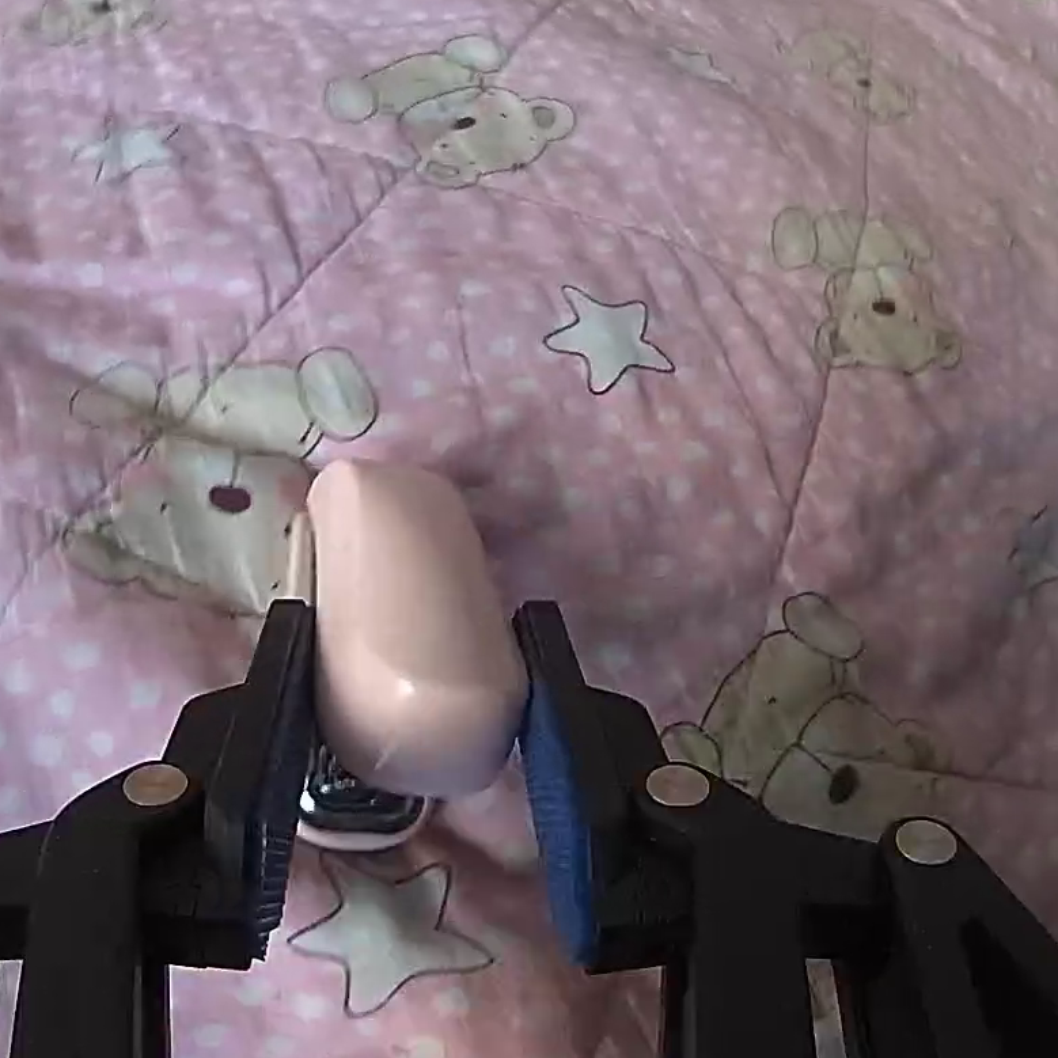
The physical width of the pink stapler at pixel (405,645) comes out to 2.5 cm.
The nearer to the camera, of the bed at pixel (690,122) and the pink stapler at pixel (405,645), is the pink stapler.
